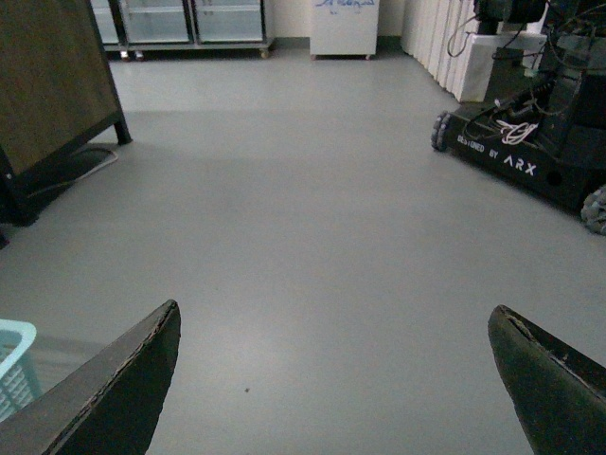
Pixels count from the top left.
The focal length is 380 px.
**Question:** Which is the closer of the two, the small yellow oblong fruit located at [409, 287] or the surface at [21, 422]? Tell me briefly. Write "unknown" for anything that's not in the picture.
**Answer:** unknown

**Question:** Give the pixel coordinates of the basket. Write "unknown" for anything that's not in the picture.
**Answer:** [14, 364]

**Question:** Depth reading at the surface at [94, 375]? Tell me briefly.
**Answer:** The camera is 7.1 cm from the surface at [94, 375].

